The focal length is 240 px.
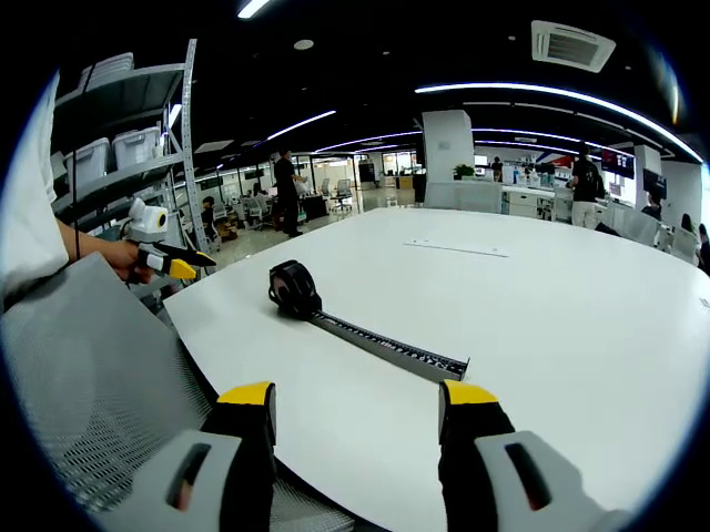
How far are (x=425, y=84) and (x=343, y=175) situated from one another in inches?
110.48

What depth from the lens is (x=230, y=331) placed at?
34.2 centimetres

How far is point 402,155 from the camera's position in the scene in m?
4.98

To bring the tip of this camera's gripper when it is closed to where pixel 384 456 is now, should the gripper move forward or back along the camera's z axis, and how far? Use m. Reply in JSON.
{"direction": "forward", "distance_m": 0.028}

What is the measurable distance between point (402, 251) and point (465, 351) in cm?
38.3

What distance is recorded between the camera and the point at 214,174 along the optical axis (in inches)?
179.19

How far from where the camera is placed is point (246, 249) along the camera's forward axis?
3504 millimetres

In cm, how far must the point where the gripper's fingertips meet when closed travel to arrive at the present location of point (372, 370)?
13.5

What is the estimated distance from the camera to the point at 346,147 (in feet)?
16.29

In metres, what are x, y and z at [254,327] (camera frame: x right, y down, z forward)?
(-0.170, 0.087, 0.351)

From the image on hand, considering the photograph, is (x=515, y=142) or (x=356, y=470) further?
(x=515, y=142)

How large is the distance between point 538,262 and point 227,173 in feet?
19.94

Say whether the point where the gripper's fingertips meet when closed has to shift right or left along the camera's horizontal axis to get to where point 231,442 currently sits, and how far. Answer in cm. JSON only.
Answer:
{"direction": "left", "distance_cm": 4.5}

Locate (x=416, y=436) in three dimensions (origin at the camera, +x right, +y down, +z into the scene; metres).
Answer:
(0.051, 0.143, 0.167)

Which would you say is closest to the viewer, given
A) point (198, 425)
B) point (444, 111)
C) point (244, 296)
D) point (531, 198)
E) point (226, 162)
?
point (198, 425)

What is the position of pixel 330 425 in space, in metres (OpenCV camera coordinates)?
(-0.027, 0.143, 0.189)

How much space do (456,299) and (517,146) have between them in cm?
703.2

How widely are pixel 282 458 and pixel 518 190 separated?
371.4 centimetres

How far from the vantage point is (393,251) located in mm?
611

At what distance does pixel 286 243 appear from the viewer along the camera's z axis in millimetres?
827

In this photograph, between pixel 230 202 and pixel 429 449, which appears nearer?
pixel 429 449

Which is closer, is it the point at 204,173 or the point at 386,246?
the point at 386,246

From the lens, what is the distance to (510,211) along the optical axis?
2637 mm

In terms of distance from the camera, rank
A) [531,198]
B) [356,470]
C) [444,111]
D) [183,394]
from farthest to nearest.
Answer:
[444,111], [531,198], [183,394], [356,470]

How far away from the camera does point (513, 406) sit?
168mm

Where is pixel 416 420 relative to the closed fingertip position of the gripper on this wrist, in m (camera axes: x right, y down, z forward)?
(0.049, 0.073, 0.057)

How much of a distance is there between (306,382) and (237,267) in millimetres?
530
